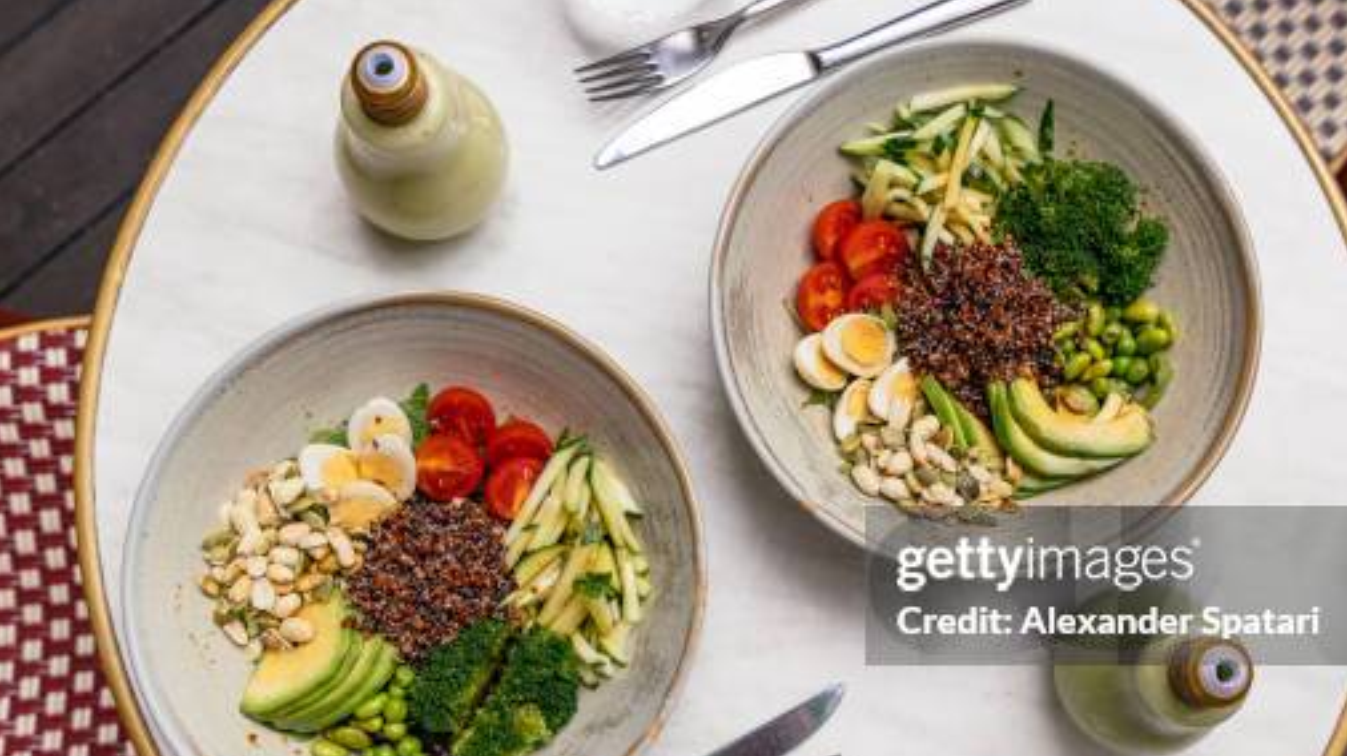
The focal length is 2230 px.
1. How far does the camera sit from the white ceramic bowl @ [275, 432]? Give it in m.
0.968 m.
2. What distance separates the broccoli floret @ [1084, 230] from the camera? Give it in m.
0.982 m.
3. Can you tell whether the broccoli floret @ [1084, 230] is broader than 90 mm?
No.
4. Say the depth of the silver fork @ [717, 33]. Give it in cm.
101.9 cm.
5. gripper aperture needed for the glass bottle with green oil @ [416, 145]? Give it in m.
0.069 m.
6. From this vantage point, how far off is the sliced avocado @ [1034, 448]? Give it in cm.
96.5 cm.
